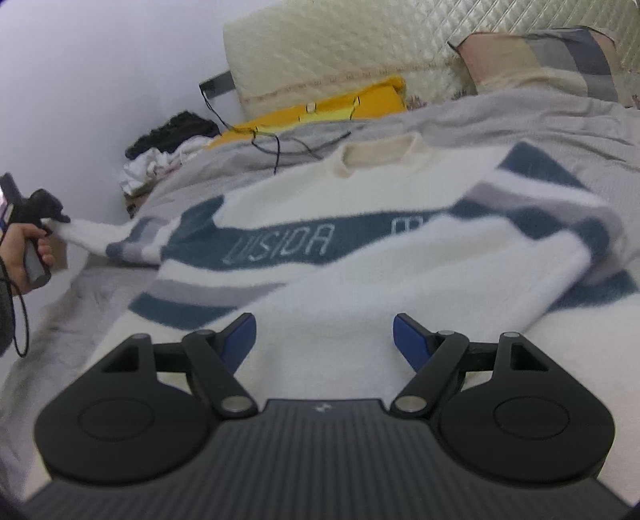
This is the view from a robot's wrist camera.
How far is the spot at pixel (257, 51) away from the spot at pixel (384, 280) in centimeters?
109.3 centimeters.
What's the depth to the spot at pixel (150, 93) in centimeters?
112.2 centimeters.
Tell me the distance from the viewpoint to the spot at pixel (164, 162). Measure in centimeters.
95.7 centimeters.
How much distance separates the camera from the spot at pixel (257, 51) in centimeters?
92.7 centimeters.
